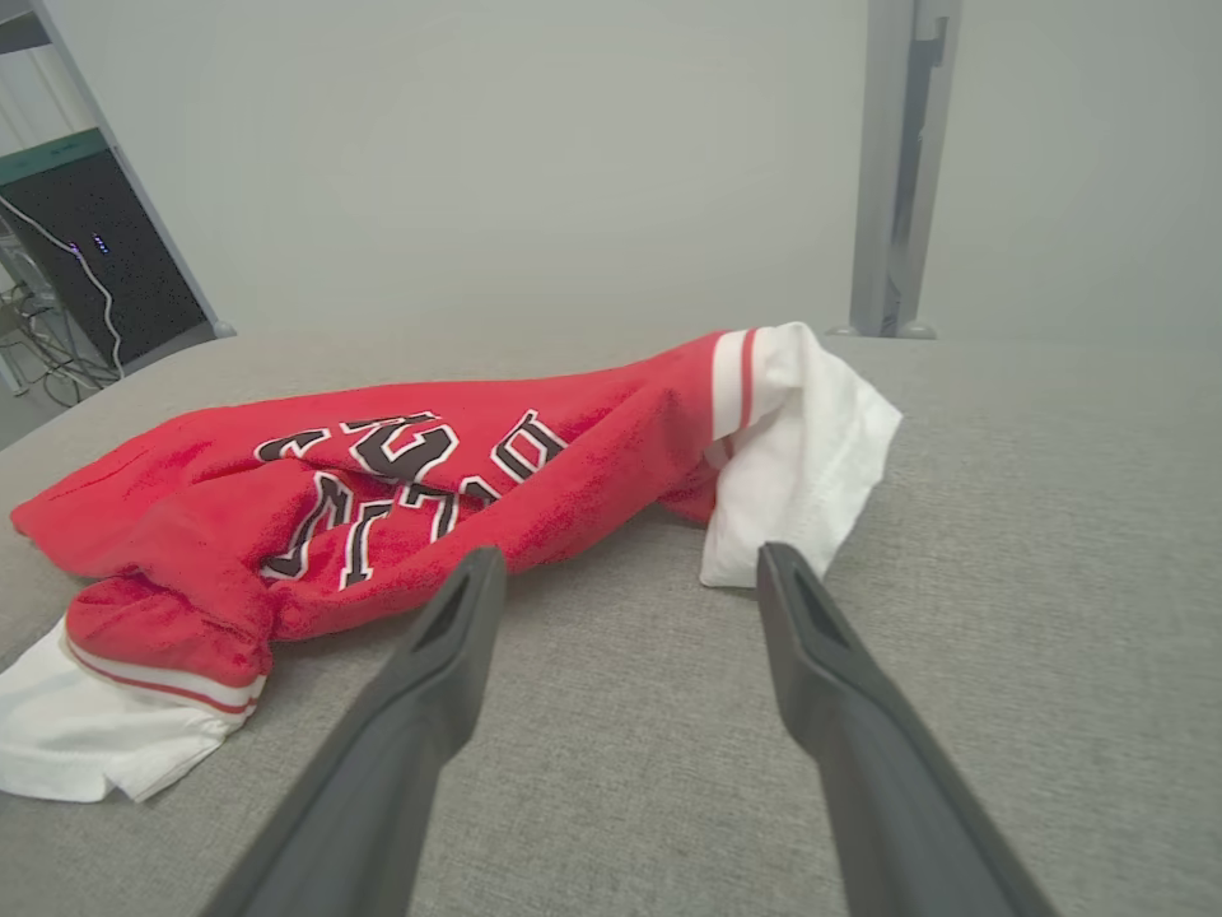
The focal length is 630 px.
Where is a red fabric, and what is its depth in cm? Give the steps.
Location: (168, 520)
Opposite edges: (74, 601), (710, 373)
Size in pixels = sqrt((710 - 74)**2 + (601 - 373)**2) = 676 px
Actual size ~ 23.8 cm
Depth = focal length * actual size / size in pixels = 630 * 23.8 / 676 = 22.2 cm
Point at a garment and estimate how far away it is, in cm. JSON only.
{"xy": [275, 524], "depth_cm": 23.4}
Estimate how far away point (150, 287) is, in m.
1.663
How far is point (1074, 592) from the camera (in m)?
0.209
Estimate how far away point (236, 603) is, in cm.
20.6
